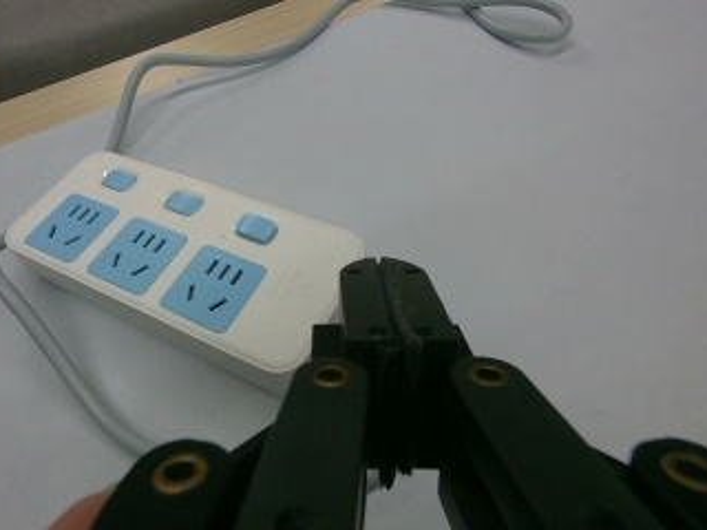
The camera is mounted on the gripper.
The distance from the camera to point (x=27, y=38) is 1.75 metres.
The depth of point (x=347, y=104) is 0.30 metres.
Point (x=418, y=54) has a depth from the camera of 0.33 metres.
